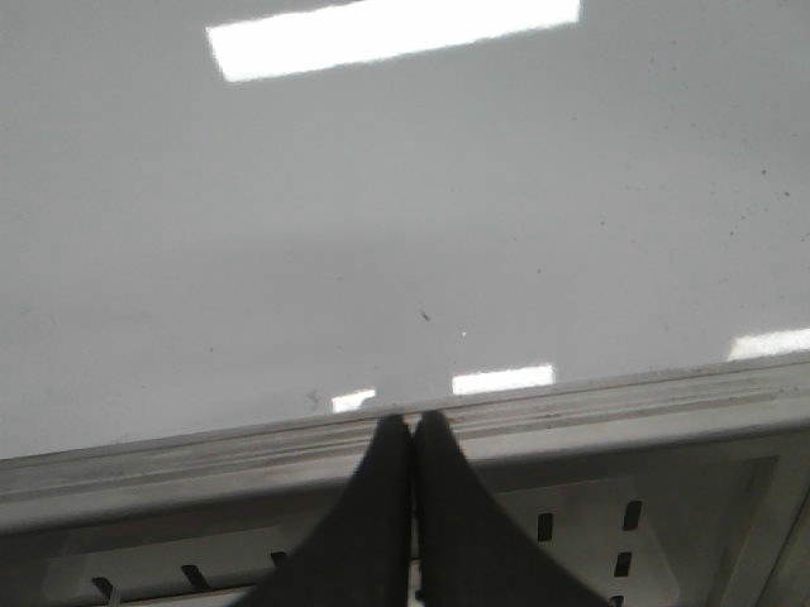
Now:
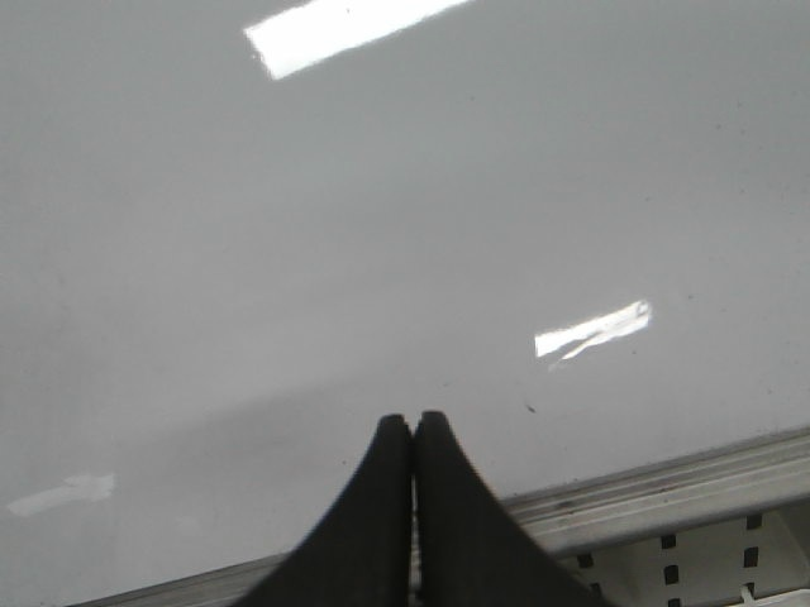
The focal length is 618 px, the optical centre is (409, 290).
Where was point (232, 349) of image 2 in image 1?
[104, 204]
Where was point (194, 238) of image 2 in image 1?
[83, 74]
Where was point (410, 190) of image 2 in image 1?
[335, 65]
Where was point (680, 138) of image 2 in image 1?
[615, 61]
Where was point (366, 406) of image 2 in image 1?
[247, 289]
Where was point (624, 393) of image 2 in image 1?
[523, 312]
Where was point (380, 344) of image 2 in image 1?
[274, 224]
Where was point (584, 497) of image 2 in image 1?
[466, 415]
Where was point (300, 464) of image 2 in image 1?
[160, 344]
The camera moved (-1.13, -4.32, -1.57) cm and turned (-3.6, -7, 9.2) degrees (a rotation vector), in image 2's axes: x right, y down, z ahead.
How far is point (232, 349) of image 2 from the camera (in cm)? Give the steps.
In image 1: (104, 204)
Lens distortion: small
Without the rotation = (104, 204) rotated by (3.6, 7, -9.2) degrees = (178, 212)
Parallax in y = 212 − 349 = -137 px
Pixels from centre = 212 − 290 = -78 px
Depth = (focal length × move down − pixels from centre × move ahead) / parallax = (618 × (-4.32) − (-78) × (-1.57)) / (-137) = (-2669.76 − 122.46) / (-137) = -2792.22 / (-137) = 20.4 cm
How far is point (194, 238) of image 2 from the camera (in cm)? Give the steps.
In image 1: (83, 74)
Lens distortion: small
Without the rotation = (83, 74) rotated by (3.6, 7, -9.2) degrees = (137, 91)
Parallax in y = 91 − 238 = -147 px
Pixels from centre = 91 − 290 = -199 px
Depth = (focal length × move down − pixels from centre × move ahead) / parallax = (618 × (-4.32) − (-199) × (-1.57)) / (-147) = (-2669.76 − 312.43) / (-147) = -2982.19 / (-147) = 20.3 cm
